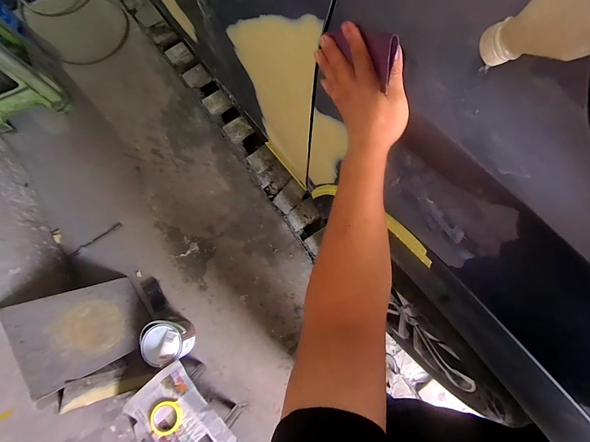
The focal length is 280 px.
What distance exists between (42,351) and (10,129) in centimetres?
125.2

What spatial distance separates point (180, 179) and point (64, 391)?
98.2 centimetres

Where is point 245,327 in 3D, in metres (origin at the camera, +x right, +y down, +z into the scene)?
(-0.229, 0.496, 1.320)

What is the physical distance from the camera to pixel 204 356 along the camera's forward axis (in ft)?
4.165

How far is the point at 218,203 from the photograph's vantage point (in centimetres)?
147.0

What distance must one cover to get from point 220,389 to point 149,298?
0.524m

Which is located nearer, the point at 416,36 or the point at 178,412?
the point at 416,36

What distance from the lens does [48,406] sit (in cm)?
86.7

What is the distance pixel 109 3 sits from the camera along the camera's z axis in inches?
76.26

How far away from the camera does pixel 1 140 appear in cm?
150.0

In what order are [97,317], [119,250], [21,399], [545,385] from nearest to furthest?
[545,385] < [21,399] < [97,317] < [119,250]

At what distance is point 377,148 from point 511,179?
0.459ft

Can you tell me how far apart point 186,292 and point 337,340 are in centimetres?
120.8

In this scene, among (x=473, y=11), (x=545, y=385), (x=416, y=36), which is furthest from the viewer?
(x=545, y=385)

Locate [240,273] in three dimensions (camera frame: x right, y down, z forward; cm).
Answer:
(-26.2, 25.3, 136.1)

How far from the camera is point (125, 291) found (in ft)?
4.220

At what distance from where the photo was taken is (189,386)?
1044 mm

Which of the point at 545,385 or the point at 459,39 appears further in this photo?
the point at 545,385

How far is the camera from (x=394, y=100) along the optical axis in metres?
0.314

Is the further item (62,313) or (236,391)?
(236,391)

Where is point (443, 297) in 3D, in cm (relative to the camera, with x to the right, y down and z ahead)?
(25.2, 12.9, 47.7)

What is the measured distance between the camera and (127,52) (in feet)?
5.719

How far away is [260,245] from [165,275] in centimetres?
47.2
